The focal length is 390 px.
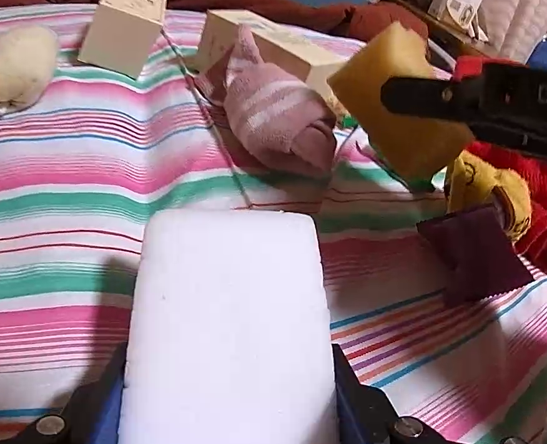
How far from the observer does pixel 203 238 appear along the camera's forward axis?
0.393 ft

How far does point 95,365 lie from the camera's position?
11.4 centimetres

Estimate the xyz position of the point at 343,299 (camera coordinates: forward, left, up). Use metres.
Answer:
(0.165, -0.031, -0.033)

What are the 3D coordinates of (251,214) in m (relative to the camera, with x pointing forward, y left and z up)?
(0.131, 0.007, 0.003)

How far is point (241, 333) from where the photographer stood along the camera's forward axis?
0.335ft

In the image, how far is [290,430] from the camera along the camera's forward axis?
89 millimetres

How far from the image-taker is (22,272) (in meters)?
0.125

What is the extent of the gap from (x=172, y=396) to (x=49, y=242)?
0.093 meters

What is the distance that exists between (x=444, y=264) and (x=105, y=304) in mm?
182

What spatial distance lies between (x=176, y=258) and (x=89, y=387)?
46 millimetres

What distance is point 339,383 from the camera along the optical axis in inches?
3.95

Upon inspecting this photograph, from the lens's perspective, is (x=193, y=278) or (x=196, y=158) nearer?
(x=193, y=278)

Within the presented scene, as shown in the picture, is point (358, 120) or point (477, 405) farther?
point (358, 120)

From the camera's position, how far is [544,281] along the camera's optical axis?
9.49 inches

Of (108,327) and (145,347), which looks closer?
(145,347)

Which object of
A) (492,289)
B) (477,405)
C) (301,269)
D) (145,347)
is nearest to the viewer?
(145,347)

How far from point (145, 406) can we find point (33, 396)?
1.85 inches

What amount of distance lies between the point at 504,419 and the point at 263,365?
137 millimetres

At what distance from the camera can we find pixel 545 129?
104mm

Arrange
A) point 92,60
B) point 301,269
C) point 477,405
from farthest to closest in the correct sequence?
point 92,60 > point 477,405 > point 301,269

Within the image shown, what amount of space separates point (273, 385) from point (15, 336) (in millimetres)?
91

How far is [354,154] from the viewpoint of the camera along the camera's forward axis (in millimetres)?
264

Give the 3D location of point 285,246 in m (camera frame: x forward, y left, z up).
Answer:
(0.124, -0.004, -0.008)
